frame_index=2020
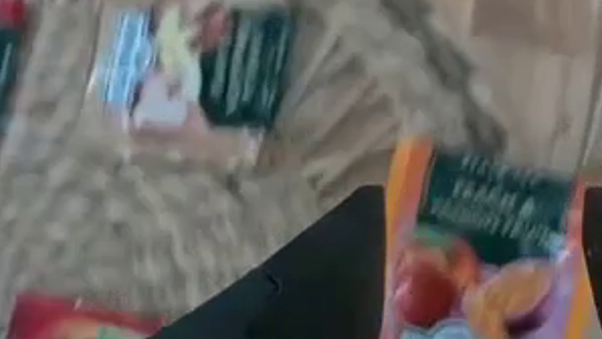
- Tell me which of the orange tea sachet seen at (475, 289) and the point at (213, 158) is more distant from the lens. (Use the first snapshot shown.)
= point at (213, 158)
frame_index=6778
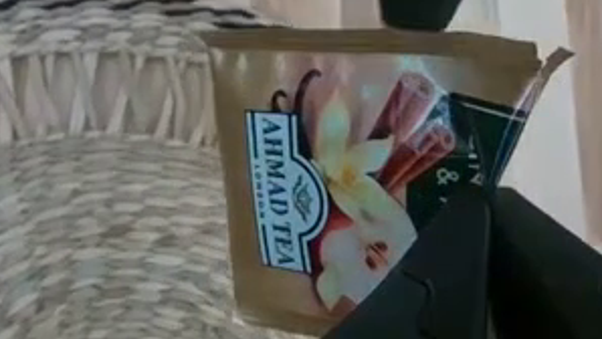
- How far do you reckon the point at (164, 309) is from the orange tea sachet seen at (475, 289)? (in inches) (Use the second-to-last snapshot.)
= 4.0
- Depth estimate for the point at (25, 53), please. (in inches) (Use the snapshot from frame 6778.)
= 10.8
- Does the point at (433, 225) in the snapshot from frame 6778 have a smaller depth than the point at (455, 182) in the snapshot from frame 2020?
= yes
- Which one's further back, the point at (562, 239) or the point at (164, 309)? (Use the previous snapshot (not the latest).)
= point at (164, 309)
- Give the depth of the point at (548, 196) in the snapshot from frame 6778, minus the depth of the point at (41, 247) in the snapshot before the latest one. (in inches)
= 3.0
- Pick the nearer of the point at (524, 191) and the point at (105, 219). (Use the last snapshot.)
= point at (105, 219)
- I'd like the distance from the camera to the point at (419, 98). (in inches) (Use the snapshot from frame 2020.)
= 8.2
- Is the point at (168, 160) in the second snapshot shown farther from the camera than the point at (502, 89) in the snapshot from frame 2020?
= yes
